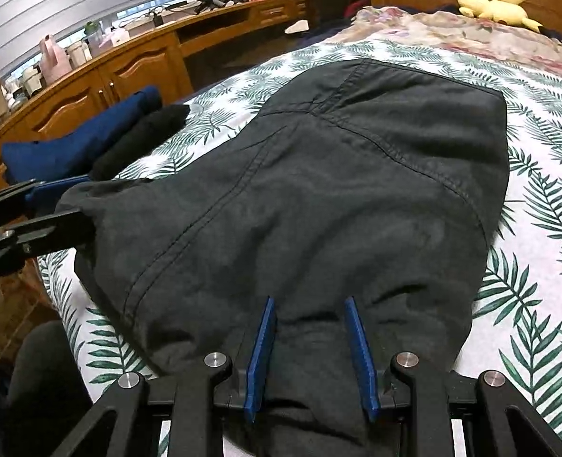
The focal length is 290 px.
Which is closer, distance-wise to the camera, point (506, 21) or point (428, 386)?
point (428, 386)

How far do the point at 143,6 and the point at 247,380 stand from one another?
1806mm

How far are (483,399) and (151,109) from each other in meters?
0.647

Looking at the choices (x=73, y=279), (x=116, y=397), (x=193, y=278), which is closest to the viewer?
(x=116, y=397)

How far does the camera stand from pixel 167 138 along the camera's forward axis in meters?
0.532

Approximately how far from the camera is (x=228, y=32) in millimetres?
1264

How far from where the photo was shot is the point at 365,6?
1.284 m

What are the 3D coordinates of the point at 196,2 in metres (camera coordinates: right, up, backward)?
(-0.526, 1.304, -1.308)

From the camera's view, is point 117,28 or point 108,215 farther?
point 117,28

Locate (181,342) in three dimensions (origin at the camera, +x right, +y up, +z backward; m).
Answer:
(-0.054, -0.060, -0.144)

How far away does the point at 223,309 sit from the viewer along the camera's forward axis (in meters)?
0.149

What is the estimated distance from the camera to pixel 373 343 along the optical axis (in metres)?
0.090

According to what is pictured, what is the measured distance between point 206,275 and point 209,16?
1521 mm

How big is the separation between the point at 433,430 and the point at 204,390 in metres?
0.059

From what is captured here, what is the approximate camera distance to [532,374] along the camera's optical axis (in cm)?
12.3

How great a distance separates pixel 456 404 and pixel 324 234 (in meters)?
0.113

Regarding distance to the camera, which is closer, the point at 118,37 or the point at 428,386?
the point at 428,386

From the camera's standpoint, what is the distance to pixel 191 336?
14.2cm

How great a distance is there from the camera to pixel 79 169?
0.427 meters

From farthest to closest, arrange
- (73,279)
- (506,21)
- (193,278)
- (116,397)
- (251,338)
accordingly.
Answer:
1. (506,21)
2. (73,279)
3. (193,278)
4. (251,338)
5. (116,397)

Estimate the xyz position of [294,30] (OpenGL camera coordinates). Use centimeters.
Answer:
(4.7, 113.7, -143.5)

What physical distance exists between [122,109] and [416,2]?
1501mm

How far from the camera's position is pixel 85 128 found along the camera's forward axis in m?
0.479
